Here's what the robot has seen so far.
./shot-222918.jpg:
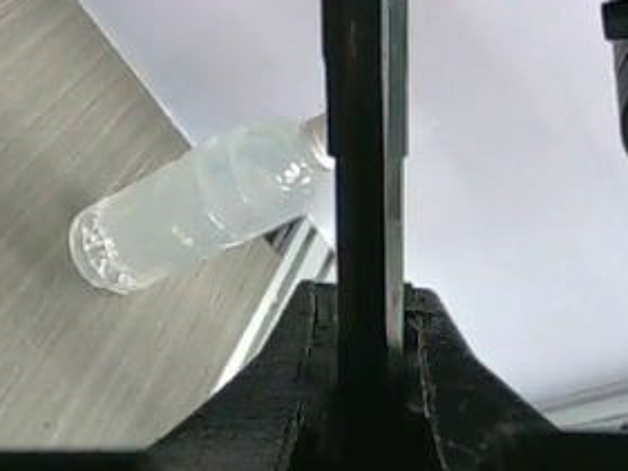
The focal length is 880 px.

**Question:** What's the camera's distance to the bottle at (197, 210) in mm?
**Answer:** Roughly 532 millimeters

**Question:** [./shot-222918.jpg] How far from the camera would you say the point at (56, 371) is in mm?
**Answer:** Roughly 549 millimeters

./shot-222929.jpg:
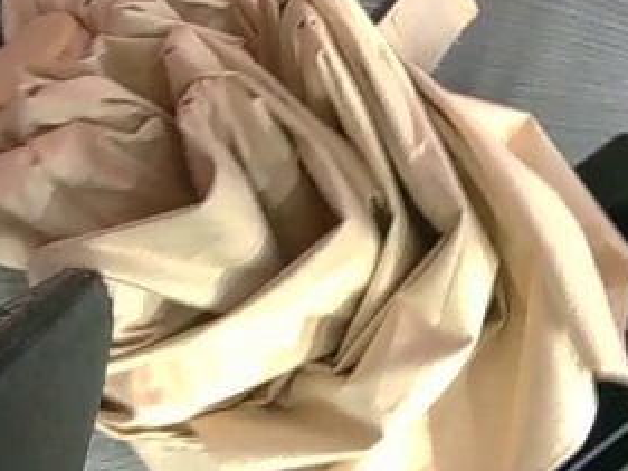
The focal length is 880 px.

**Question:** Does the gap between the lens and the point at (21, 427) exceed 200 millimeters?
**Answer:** No

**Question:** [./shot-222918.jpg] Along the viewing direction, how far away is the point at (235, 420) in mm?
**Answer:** Roughly 87 millimeters

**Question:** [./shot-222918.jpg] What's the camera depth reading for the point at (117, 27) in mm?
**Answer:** Roughly 682 millimeters

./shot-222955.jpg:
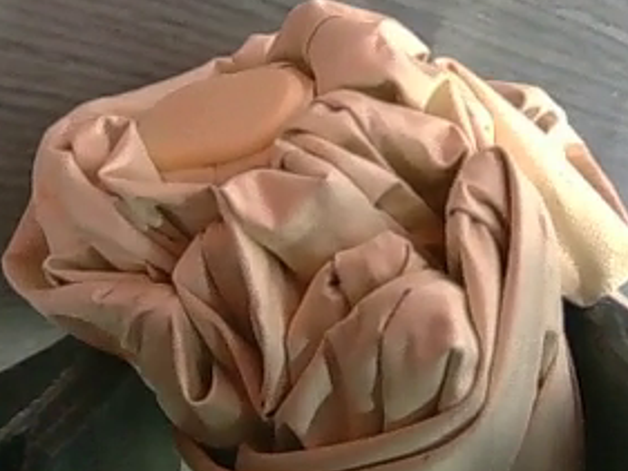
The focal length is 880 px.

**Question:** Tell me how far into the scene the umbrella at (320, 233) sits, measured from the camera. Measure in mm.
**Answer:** Roughly 102 millimeters

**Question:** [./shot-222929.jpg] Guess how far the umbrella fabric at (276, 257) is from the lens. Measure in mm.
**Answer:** Roughly 157 millimeters

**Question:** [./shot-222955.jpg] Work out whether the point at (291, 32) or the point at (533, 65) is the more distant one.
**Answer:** The point at (533, 65)

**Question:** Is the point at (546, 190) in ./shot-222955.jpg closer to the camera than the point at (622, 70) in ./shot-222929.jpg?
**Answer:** Yes

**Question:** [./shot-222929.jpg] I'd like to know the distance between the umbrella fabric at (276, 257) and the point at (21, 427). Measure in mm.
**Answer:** Roughly 57 millimeters

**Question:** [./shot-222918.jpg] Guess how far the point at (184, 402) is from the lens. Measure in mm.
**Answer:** Roughly 622 millimeters

